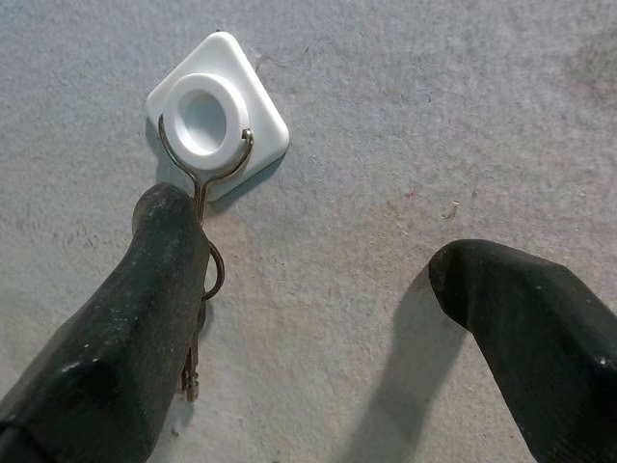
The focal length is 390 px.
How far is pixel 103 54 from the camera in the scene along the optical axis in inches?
5.21

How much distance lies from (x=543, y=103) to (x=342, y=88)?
4.8 centimetres

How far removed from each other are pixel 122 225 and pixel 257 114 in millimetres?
70

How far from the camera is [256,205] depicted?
0.12 meters

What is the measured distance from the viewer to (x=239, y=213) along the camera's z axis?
12.8 centimetres

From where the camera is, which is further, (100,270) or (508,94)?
(100,270)

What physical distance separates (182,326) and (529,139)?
8.8cm

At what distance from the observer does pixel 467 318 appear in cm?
9.6

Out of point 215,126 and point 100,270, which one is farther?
point 100,270

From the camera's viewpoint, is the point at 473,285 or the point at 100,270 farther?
the point at 100,270

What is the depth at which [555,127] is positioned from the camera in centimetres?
9.0

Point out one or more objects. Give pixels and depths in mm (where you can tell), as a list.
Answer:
- key ring [214, 276]
- white mount [216, 113]: 115 mm

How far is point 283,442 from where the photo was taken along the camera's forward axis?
149 mm

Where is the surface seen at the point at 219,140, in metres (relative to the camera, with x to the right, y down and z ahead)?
(-0.027, -0.026, 0.117)

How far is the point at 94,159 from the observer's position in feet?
0.47

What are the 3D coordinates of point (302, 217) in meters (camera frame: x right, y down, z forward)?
(-0.002, -0.003, 0.120)

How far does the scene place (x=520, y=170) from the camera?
0.10 meters

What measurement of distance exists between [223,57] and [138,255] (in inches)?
2.59
